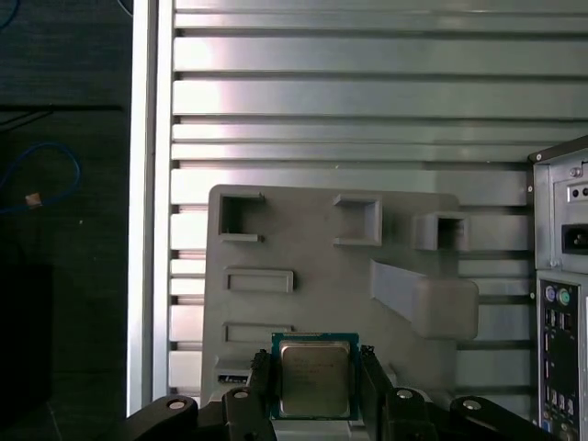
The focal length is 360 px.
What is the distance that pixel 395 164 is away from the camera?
324 millimetres

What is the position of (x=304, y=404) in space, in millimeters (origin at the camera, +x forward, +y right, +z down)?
(150, 4, 75)

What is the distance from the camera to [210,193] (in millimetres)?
315

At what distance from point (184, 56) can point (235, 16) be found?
59mm

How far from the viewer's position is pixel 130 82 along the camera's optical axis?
1.191 m

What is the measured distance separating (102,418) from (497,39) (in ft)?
4.558

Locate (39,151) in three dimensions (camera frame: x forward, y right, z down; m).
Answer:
(1.185, -0.842, -0.244)

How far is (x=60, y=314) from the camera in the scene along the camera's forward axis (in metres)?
1.154

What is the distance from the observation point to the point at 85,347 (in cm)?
115.1

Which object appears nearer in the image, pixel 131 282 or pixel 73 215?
pixel 131 282

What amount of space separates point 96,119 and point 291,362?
1294 mm

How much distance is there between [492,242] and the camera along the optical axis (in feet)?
1.055

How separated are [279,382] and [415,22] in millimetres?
328

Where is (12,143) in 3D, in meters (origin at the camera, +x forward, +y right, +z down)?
(1.183, -0.929, -0.268)

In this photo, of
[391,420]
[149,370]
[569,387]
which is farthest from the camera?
[149,370]

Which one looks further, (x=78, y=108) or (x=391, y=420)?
(x=78, y=108)

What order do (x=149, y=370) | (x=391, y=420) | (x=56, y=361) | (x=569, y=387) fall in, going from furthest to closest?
(x=56, y=361)
(x=149, y=370)
(x=569, y=387)
(x=391, y=420)

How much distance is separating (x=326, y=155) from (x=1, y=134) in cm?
133.5

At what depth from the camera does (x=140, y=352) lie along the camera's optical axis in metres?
0.315

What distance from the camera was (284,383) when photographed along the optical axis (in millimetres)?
150

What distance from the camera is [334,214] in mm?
314

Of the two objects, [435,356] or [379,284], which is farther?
[435,356]

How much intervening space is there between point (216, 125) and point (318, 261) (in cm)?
15.0
